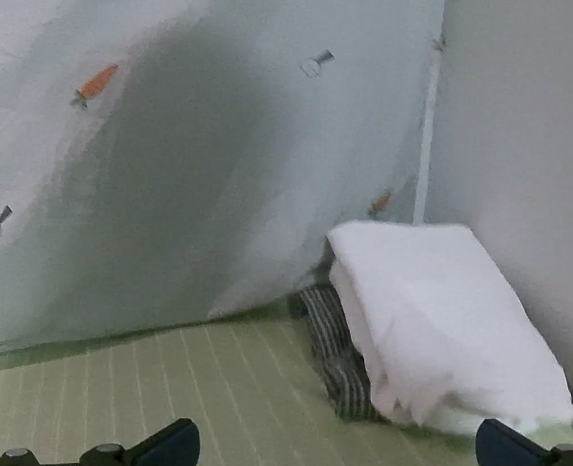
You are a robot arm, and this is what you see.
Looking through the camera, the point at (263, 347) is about 20.1 in away.
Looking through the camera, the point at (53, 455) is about 13.3 in away.
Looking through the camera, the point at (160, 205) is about 21.8 in away.
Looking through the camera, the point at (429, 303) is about 17.1 in away.
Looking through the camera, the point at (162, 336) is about 21.7 in away.
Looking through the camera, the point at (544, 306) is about 18.0 in away.
